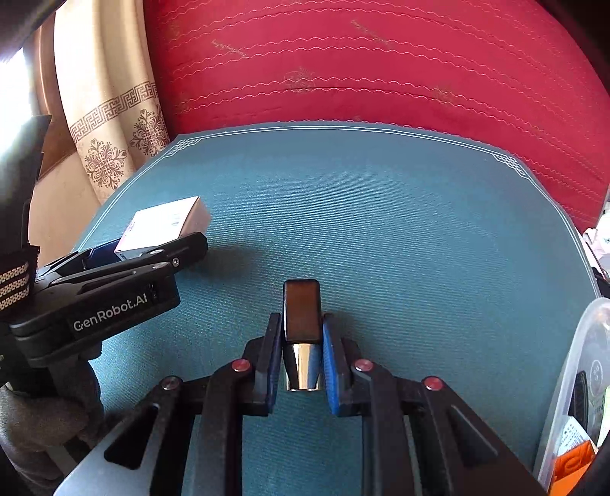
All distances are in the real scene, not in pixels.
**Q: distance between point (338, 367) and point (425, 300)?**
95 millimetres.

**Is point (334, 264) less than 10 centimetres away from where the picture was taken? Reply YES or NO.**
NO.

